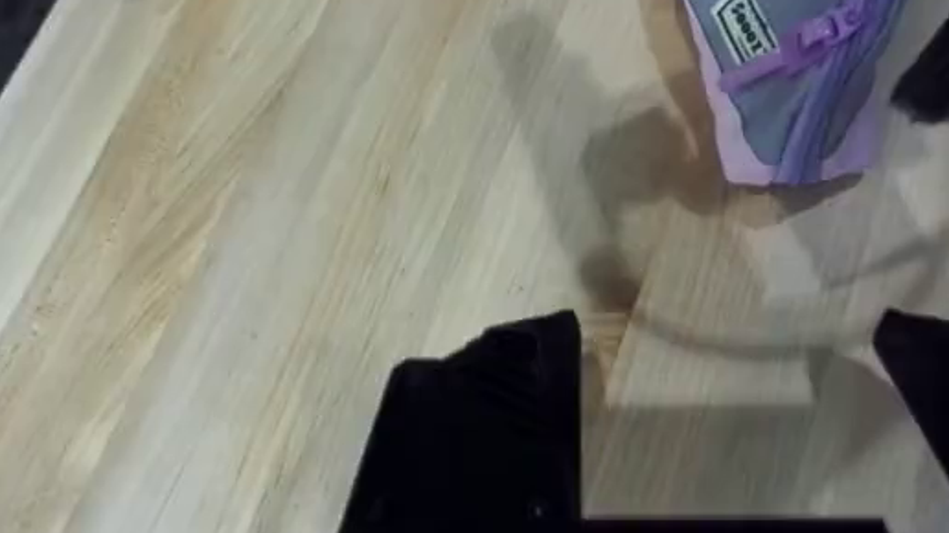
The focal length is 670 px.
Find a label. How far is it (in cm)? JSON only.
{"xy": [747, 34], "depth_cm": 28.1}
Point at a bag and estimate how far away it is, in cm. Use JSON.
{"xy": [795, 6], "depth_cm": 27.1}
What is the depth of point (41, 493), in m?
0.335
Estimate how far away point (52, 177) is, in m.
0.383
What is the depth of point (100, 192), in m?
0.376
